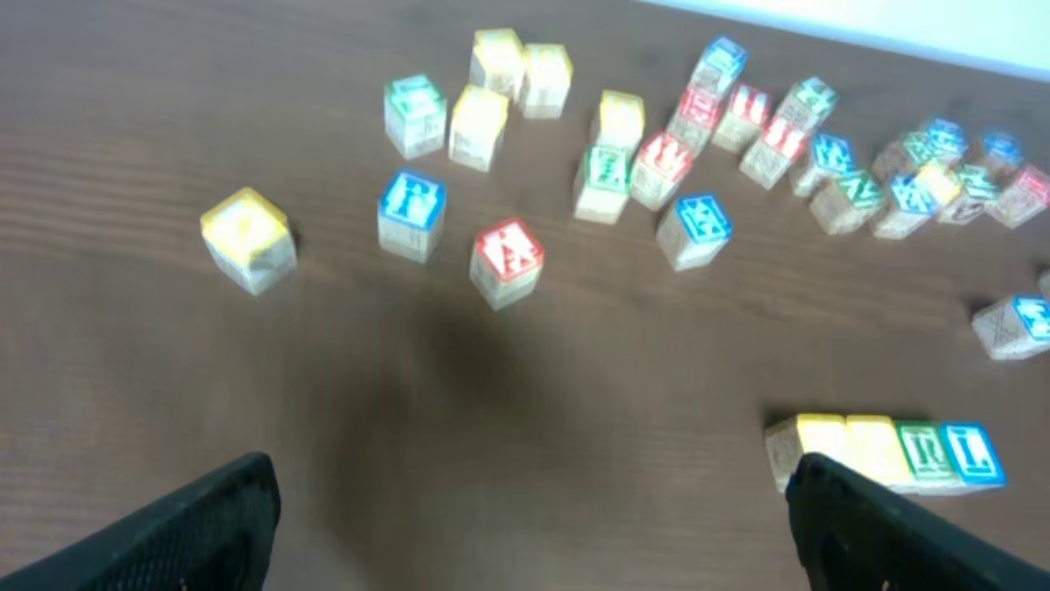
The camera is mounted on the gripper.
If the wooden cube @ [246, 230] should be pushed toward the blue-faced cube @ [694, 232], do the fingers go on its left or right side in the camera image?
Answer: Left.
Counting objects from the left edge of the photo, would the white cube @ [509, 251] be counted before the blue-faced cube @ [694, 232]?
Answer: Yes.
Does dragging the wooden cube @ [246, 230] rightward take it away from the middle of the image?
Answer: No.
